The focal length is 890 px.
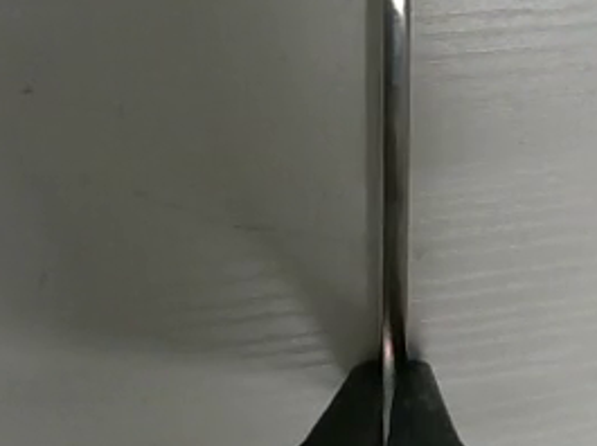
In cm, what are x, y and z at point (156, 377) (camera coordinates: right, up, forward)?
(-2.2, -2.5, 14.5)

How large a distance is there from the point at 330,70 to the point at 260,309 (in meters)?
0.043

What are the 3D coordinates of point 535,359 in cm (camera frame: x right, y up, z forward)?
(4.2, -2.4, 15.2)

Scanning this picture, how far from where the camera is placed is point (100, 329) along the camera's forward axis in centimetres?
13.6

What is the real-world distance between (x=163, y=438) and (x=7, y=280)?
4.4 centimetres

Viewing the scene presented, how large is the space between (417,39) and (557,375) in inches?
3.02

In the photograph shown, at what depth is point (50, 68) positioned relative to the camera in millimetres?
107

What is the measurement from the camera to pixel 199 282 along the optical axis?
0.132m

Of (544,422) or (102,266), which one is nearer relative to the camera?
(102,266)

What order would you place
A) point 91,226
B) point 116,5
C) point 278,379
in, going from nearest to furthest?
point 116,5
point 91,226
point 278,379

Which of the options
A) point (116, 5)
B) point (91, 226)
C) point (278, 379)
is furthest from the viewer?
point (278, 379)

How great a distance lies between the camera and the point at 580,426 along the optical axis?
169mm

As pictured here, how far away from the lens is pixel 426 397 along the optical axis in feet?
0.400

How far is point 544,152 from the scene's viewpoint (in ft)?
0.397

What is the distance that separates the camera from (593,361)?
0.155 m

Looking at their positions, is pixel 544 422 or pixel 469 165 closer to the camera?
pixel 469 165

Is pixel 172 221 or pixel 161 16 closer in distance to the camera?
pixel 161 16

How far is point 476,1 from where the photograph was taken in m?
0.105

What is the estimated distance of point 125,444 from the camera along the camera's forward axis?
15.6 cm

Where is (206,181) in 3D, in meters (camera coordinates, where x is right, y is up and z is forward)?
(-0.012, 0.005, 0.120)

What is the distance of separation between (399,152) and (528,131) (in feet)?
0.059

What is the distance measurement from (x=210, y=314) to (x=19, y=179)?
35mm

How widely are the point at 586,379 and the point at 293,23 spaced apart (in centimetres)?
9.2
